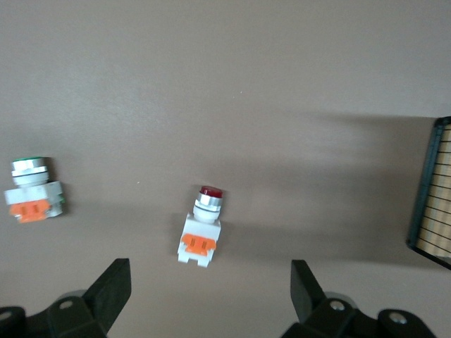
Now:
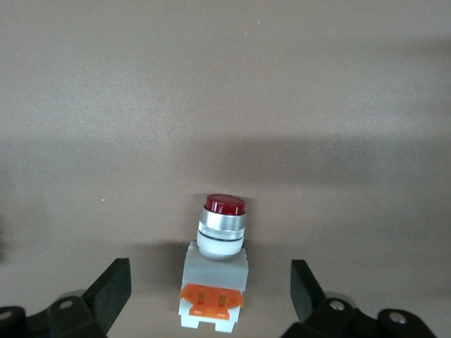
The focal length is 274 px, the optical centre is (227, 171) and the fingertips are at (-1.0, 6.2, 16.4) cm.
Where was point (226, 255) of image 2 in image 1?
[209, 219]
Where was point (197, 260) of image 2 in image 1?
[192, 221]
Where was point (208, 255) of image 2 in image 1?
[199, 218]
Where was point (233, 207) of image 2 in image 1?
[216, 193]
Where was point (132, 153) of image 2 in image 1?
[158, 156]
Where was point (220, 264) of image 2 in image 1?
[205, 224]
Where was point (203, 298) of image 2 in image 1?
[193, 242]
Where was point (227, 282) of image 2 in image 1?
[208, 234]
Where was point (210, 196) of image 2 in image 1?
[203, 186]
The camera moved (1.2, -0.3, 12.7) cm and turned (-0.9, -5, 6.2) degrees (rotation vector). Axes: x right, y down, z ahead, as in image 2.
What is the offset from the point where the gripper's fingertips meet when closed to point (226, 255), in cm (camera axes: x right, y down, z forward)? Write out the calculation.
Match in image 1: (209, 219)
Lens distortion: small
With the camera's turn undone = (209, 219) rotated by (0.9, 5, -6.2) degrees = (238, 215)
Shift in y = 215 - 255 = -40 px
Pixels from centre = 215 - 171 = 44 px
Depth = (focal length * move down - pixels from centre * move ahead) / shift = (274 * (-0.3) - 44 * 12.7) / (-40) = (-82.2 - 558.8) / (-40) = -641 / (-40) = 16.0 cm
Right of the camera = (x - centre x) * depth / focal length = (226 - 227) * 16.0 / 274 = -0.1 cm
Down from the camera = (y - centre y) * depth / focal length = (255 - 171) * 16.0 / 274 = 4.9 cm
Offset = (right, down, depth) - fingertips = (-0.1, 4.9, 16.0) - (-1.0, 6.2, 16.4) = (0.9, -1.3, -0.4) cm
Between the fingers? maybe
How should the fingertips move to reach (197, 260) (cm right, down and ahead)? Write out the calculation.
Match in image 1: (192, 221)
Lens distortion: small
With the camera's turn undone = (192, 221) rotated by (0.9, 5, -6.2) degrees = (221, 218)
Shift in y = 218 - 260 = -42 px
Pixels from centre = 218 - 171 = 47 px
Depth = (focal length * move down - pixels from centre * move ahead) / shift = (274 * (-0.3) - 47 * 12.7) / (-42) = (-82.2 - 596.9) / (-42) = -679.1 / (-42) = 16.2 cm
Right of the camera = (x - centre x) * depth / focal length = (197 - 227) * 16.2 / 274 = -1.8 cm
Down from the camera = (y - centre y) * depth / focal length = (260 - 171) * 16.2 / 274 = 5.3 cm
Offset = (right, down, depth) - fingertips = (-1.8, 5.3, 16.2) - (-1.0, 6.2, 16.4) = (-0.8, -0.9, -0.2) cm
Between the fingers? yes
